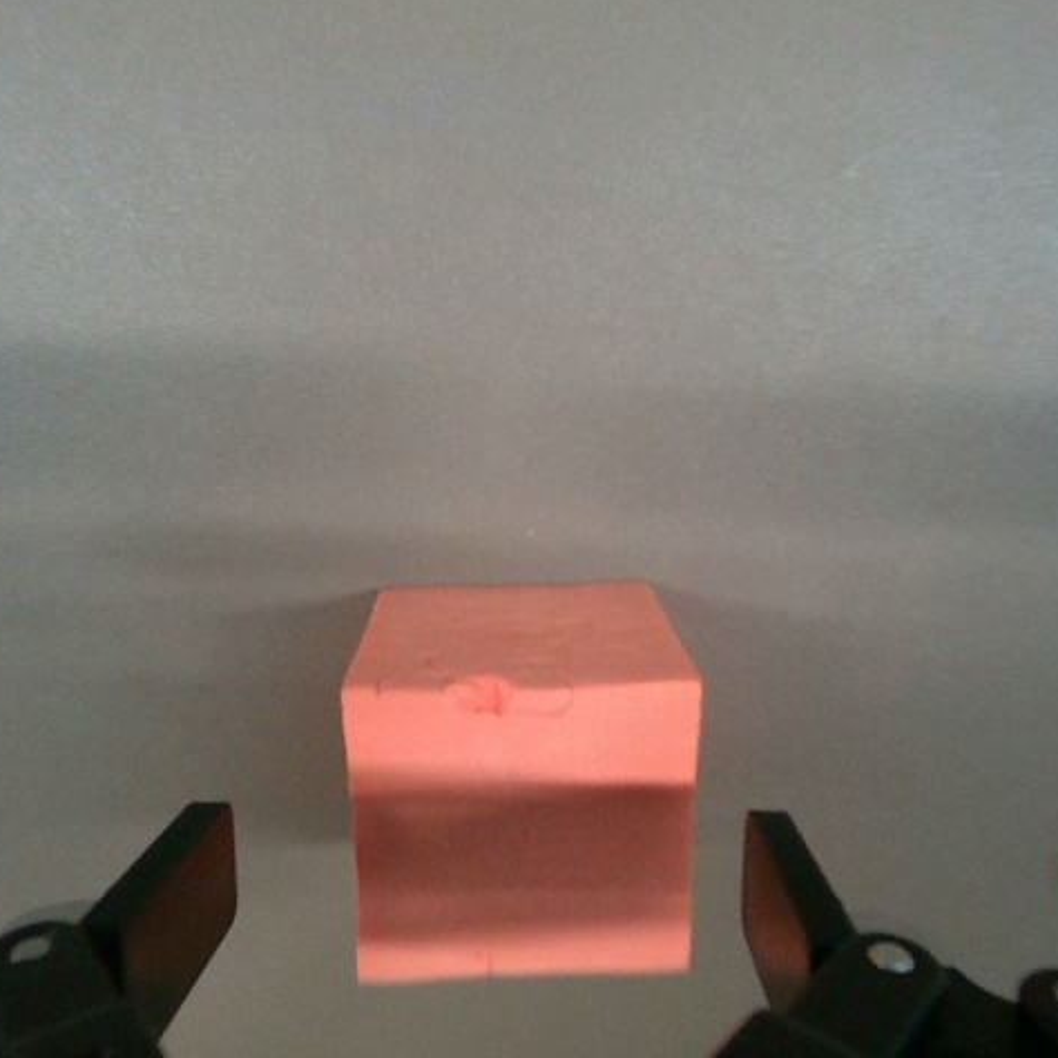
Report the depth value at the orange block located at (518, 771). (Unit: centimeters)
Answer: Roughly 15 cm
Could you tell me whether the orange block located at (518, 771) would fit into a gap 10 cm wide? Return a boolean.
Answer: True
